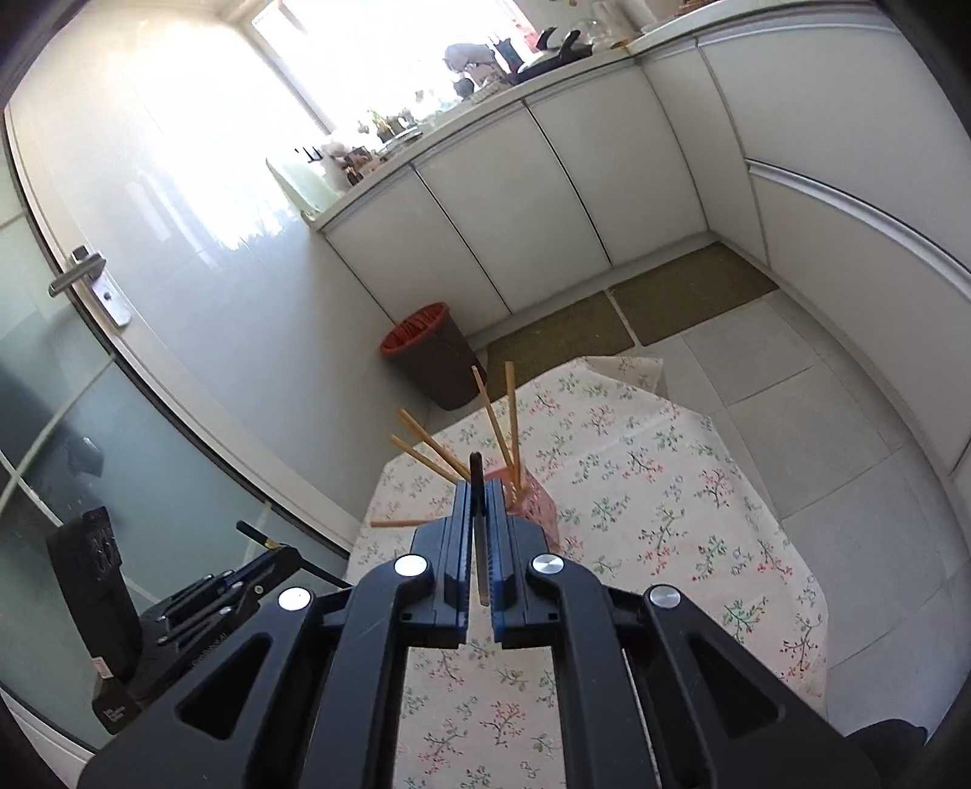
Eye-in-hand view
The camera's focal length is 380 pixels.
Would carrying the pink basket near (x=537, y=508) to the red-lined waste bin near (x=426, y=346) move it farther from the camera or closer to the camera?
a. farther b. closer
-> a
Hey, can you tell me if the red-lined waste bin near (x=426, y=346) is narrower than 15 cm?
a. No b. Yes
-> a
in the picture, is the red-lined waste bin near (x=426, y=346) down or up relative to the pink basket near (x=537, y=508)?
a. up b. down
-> a
